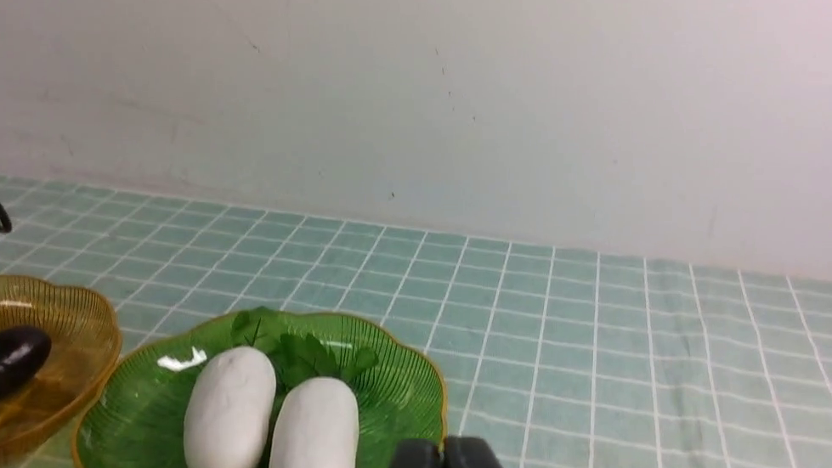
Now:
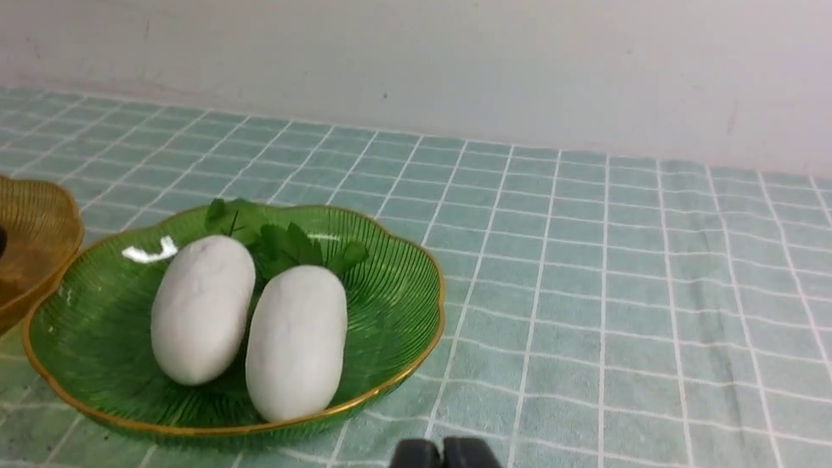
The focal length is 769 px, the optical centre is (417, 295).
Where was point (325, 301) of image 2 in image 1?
[339, 414]
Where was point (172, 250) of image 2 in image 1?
[202, 357]
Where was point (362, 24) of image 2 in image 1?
[374, 133]
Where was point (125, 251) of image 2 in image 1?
[160, 360]
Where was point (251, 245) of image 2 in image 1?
[271, 352]
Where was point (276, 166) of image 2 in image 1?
[292, 264]
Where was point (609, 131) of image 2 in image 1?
[601, 232]
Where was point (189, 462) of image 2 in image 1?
out of view
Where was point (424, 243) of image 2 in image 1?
[429, 345]
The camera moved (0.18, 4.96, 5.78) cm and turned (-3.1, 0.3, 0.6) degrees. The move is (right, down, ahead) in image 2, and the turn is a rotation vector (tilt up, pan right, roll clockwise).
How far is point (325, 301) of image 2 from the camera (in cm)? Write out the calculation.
Match in image 1: (339, 414)
Lens distortion: small
With the camera's turn undone = (339, 414) rotated by (3.1, -0.3, -0.6) degrees = (337, 373)
Shift in y = 373 - 301 = 72 px
Pixels from centre = 373 - 295 = 78 px
Depth = (focal length × move down - pixels from centre × move ahead) / shift = (769 × 4.96 - 78 × 5.78) / 72 = (3814.24 - 450.84) / 72 = 3363.4 / 72 = 46.7 cm
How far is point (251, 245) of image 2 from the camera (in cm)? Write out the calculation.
Match in image 1: (271, 352)
Lens distortion: small
With the camera's turn undone = (271, 352) rotated by (3.1, -0.3, -0.6) degrees = (268, 312)
Shift in y = 312 - 245 = 67 px
Pixels from centre = 312 - 295 = 17 px
Depth = (focal length × move down - pixels from centre × move ahead) / shift = (769 × 4.96 - 17 × 5.78) / 67 = (3814.24 - 98.26) / 67 = 3715.98 / 67 = 55.5 cm
